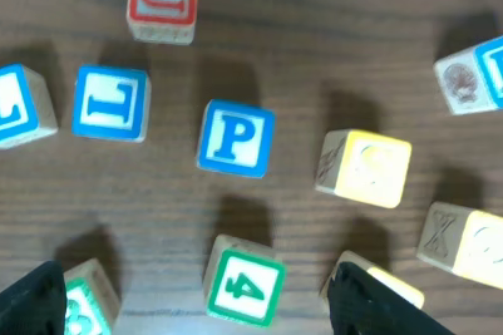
If the yellow-faced block at (x=363, y=166) tows the blue block at (x=237, y=123) behind it, which way is the pair heading in the image, right or left?
[A] right
[B] left
Answer: A
If the blue block at (x=237, y=123) tows the yellow-faced block at (x=363, y=166) behind it, which way is the pair heading in the image, right or left?
[A] right
[B] left
Answer: B
